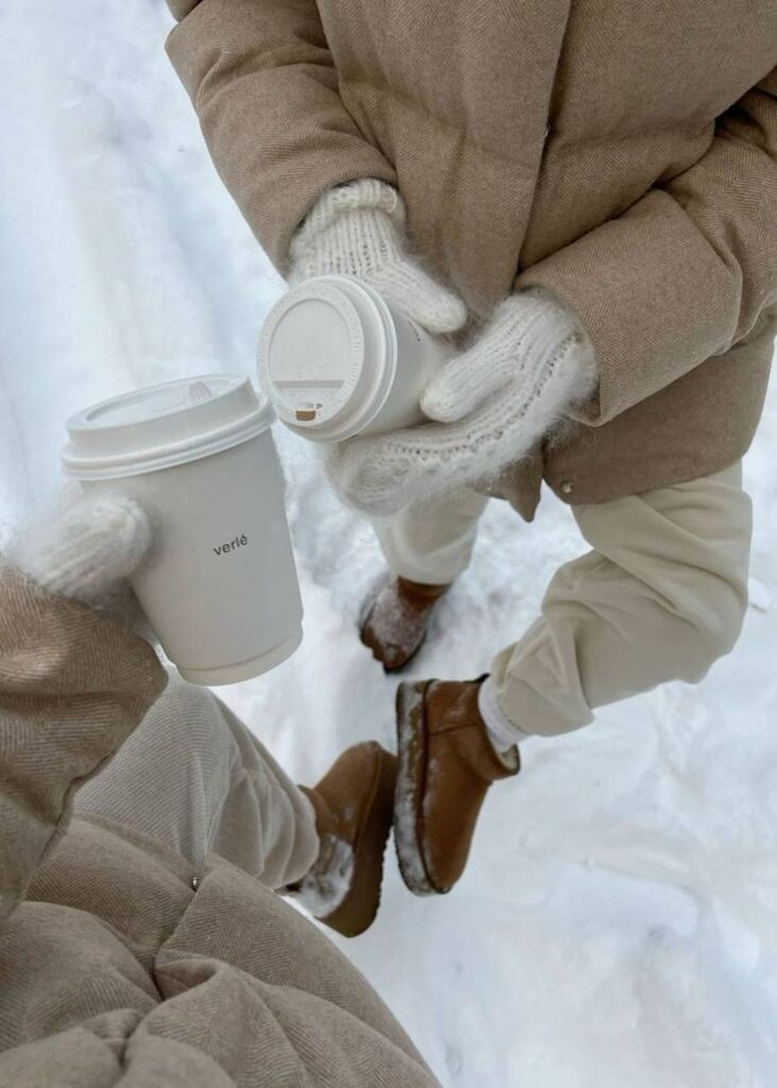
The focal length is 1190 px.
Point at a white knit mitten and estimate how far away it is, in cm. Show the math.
Location: (475, 408)
Endpoints: (352, 504), (583, 327)
Size in the image = √((583 − 352)² + (504 − 327)²) = 291 px
Actual size ≈ 16.8 cm
Depth = focal length × actual size ÷ size in the image = 1190 × 16.8 ÷ 291 = 68.7 cm
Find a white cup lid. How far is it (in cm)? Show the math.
Location: (163, 426)
Endpoints: (62, 455), (269, 405)
Size in the image = √((269 − 62)² + (455 − 405)²) = 213 px
Actual size ≈ 10.2 cm
Depth = focal length × actual size ÷ size in the image = 1190 × 10.2 ÷ 213 = 57.0 cm
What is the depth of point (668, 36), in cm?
63.8
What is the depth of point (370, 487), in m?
0.72
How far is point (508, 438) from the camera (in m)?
0.69
